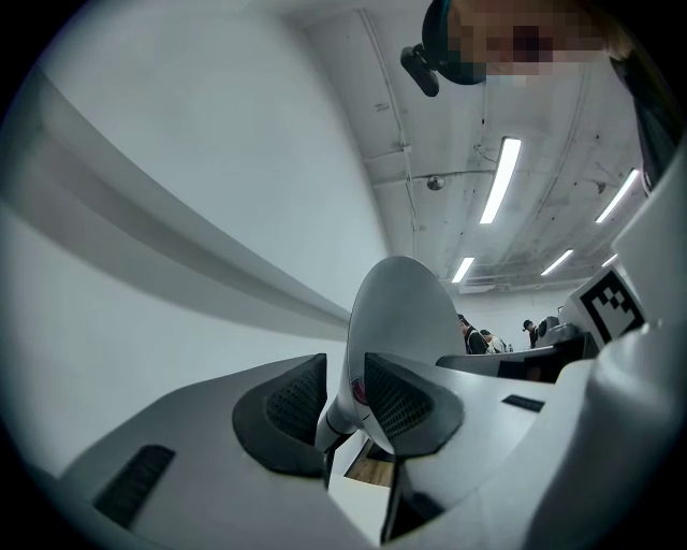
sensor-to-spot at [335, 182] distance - 77.0 cm
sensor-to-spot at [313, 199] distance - 56.7 cm
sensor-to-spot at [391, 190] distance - 181.8 cm
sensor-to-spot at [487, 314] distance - 373.4 cm
